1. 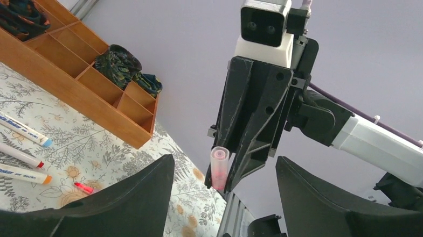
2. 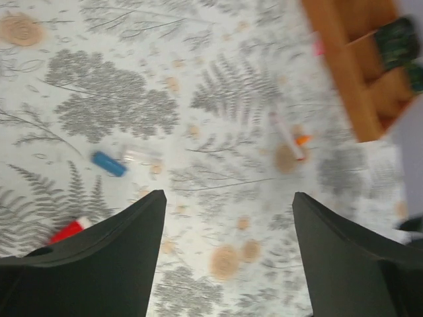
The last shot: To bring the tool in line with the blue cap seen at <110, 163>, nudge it left.
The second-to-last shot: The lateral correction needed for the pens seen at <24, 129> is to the left.
